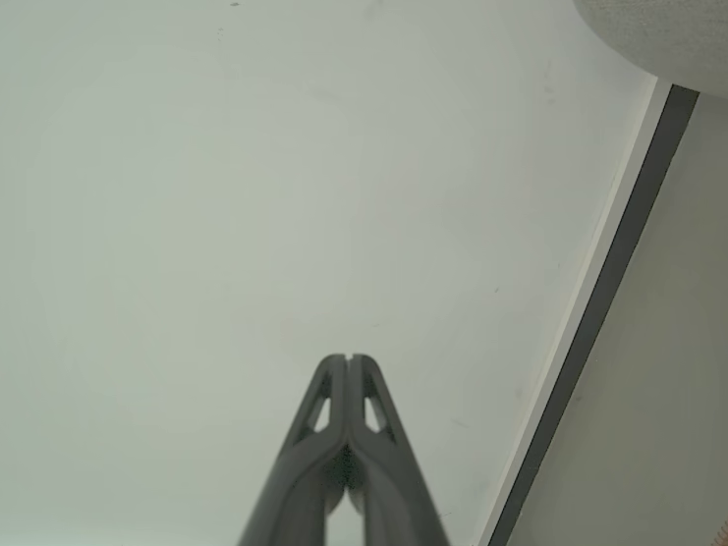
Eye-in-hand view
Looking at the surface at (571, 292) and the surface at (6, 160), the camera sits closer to the surface at (6, 160).
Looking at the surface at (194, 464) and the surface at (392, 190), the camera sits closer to the surface at (392, 190).
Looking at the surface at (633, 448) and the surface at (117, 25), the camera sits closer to the surface at (117, 25).
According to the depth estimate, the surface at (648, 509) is 25.2 inches from the camera.
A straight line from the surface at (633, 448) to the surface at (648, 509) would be 3.5 inches long.
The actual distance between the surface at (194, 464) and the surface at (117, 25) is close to 28.0 inches.
